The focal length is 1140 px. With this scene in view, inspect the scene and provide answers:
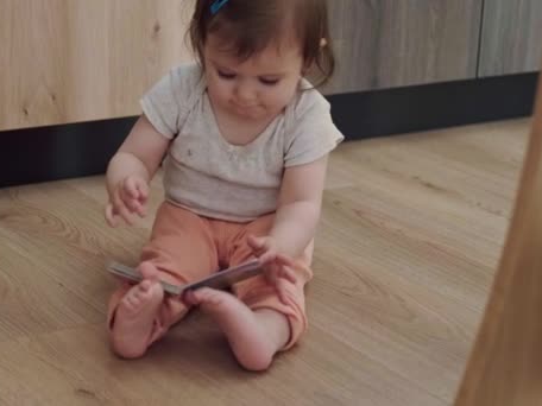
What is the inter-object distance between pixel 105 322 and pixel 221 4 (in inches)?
16.2

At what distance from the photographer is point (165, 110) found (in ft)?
4.82

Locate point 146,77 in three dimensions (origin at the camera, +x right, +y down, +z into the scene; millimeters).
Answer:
(-202, -204, 1844)

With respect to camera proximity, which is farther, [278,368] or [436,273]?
[436,273]

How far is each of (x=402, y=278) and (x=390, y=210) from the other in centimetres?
30

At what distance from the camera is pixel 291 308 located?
1341 mm

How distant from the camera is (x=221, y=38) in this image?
1.31 m

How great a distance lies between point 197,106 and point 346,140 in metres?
0.82

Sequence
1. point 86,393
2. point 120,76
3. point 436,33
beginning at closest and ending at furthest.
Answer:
1. point 86,393
2. point 120,76
3. point 436,33

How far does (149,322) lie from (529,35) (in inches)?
50.8

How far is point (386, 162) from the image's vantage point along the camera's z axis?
6.98ft

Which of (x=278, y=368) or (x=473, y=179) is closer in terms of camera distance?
(x=278, y=368)

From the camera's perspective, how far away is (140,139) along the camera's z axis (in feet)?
4.82

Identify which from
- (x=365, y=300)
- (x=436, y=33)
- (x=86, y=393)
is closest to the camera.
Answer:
(x=86, y=393)

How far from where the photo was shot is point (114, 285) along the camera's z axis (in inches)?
59.0

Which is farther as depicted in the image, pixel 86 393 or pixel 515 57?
pixel 515 57

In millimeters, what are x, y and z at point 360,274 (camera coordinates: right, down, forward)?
(124, 99, 1576)

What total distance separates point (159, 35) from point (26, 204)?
35 centimetres

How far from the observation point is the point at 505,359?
80cm

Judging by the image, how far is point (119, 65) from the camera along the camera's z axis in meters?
1.81

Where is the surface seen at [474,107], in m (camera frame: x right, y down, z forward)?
(0.43, -0.20, 2.41)

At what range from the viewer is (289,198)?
4.68 ft

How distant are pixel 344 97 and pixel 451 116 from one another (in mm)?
290
